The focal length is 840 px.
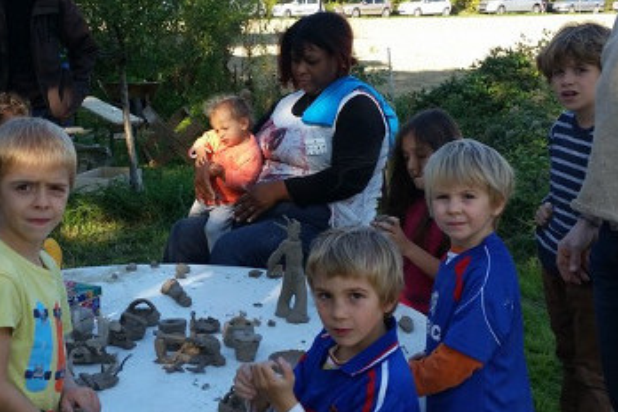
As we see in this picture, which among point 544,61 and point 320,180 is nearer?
point 544,61

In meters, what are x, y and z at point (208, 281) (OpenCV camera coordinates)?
(-0.46, 0.34, 3.77)

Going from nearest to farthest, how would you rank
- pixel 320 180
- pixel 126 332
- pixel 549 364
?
pixel 126 332
pixel 320 180
pixel 549 364

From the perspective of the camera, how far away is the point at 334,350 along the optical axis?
2.28 metres

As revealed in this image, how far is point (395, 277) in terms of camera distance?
87.3 inches

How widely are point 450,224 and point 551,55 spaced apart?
3.56 feet

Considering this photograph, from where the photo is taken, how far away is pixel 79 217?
7.08m

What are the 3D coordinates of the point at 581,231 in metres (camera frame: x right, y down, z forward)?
(0.95, 0.09, 3.04)

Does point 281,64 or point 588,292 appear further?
point 281,64

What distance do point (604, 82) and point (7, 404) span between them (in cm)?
189

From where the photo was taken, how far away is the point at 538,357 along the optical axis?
15.9 feet

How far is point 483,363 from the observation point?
238cm

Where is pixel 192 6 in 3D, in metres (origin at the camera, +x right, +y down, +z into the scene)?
(-1.28, -2.19, 9.08)

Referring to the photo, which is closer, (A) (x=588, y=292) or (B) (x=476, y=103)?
(A) (x=588, y=292)

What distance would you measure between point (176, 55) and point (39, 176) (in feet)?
26.8

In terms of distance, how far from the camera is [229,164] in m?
4.58

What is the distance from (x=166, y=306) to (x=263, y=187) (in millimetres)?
851

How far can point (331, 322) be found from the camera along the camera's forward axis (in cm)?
217

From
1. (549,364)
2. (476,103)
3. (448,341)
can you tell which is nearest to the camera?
(448,341)

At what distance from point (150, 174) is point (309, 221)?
186 inches

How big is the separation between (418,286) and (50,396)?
71.8 inches

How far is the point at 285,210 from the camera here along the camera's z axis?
4.07m

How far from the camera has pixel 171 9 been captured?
7.69 meters
